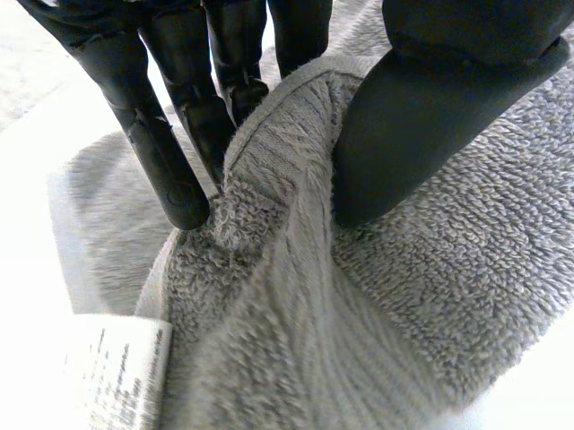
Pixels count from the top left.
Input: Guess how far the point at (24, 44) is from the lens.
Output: 47.2 centimeters.
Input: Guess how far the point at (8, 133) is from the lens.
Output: 47.6 centimeters.
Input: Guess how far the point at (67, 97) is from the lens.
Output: 47.0 centimeters.
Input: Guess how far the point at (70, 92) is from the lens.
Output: 48.0 centimeters.
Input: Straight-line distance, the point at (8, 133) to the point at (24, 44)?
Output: 12.3 centimeters.
